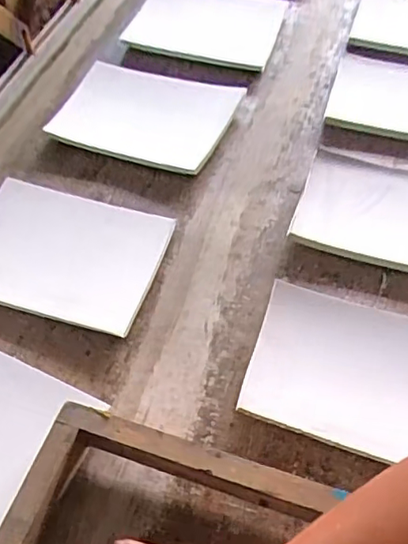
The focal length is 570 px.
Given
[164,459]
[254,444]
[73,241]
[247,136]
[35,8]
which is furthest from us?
[35,8]

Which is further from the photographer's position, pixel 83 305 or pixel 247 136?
pixel 247 136

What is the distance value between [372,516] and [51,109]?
0.836 meters

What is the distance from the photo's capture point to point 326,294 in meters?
0.738

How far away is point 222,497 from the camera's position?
0.565 meters

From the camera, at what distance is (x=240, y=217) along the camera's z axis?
820 mm

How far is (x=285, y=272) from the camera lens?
0.778 meters

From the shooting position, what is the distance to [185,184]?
2.801 feet

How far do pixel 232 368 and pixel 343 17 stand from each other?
0.763 meters

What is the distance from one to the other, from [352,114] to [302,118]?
0.075 metres

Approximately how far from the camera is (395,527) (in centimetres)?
37.0

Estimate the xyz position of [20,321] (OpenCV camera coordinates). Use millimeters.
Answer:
(-231, 63, 702)

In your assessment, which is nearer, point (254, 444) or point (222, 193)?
point (254, 444)

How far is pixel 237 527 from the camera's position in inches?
21.49

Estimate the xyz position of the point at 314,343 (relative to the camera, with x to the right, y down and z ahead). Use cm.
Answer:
(13.3, 8.9, 69.7)

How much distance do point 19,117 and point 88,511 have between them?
25.55 inches

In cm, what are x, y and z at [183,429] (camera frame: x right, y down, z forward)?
(-2.3, 17.7, 61.7)

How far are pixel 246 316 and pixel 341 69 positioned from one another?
1.358ft

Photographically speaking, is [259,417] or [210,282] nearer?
[259,417]

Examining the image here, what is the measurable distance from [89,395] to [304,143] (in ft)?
1.742

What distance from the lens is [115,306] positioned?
0.703 m

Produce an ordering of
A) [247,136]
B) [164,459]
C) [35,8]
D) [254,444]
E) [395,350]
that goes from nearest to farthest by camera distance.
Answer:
1. [164,459]
2. [254,444]
3. [395,350]
4. [247,136]
5. [35,8]

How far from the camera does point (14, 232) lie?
0.777 m
